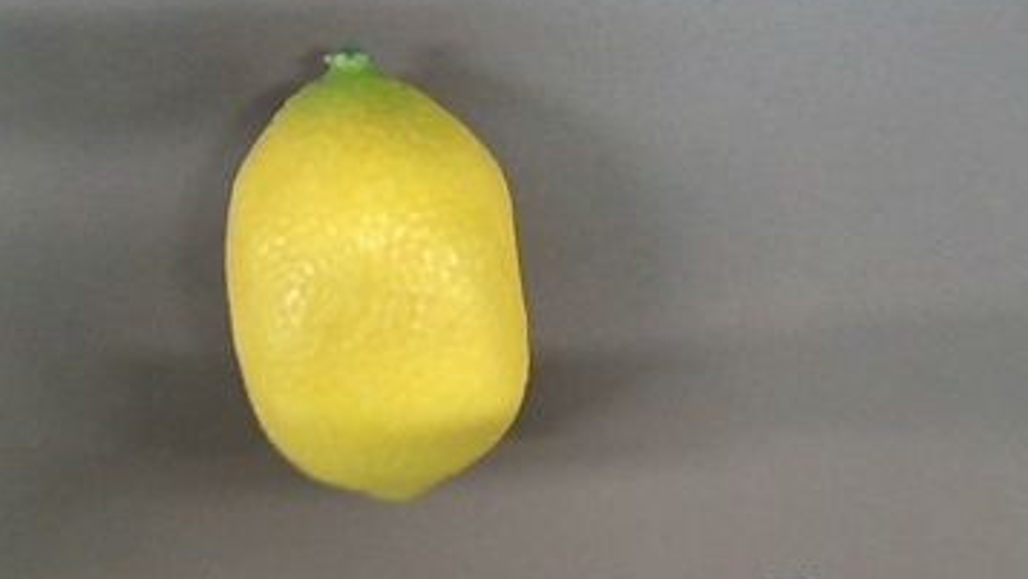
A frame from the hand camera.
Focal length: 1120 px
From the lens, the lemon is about 20.7 centimeters away.
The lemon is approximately 5.8 centimeters in width.
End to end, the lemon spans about 9.3 centimeters.
